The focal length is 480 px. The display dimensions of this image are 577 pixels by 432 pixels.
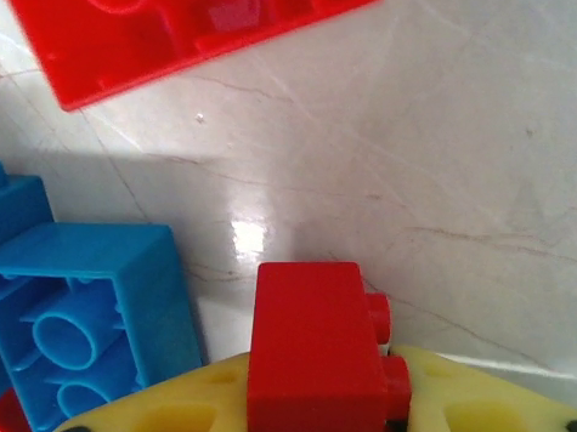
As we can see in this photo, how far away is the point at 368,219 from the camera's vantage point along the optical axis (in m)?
0.090

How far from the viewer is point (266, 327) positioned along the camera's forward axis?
76 millimetres

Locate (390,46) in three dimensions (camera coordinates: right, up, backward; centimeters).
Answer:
(1.7, 2.8, -7.6)

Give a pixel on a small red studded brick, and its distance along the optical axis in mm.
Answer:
(315, 363), 69 mm

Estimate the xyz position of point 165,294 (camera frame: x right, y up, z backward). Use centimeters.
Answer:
(-2.4, -1.5, -9.7)

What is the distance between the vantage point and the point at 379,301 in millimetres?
85

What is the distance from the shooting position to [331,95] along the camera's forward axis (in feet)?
0.270

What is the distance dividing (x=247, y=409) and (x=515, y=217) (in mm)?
55

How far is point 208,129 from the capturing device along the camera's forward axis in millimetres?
91

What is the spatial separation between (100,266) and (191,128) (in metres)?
0.030

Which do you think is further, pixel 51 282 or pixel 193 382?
pixel 51 282

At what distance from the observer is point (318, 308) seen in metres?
0.079

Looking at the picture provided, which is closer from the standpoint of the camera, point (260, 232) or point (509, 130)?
point (509, 130)

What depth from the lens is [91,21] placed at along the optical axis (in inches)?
2.70

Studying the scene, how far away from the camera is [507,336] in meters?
0.093

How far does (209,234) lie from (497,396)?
0.062m

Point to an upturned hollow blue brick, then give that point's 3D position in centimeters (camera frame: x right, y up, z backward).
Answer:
(88, 320), at (-3.7, -1.9, -9.0)

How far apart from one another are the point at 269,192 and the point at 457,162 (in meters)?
0.036
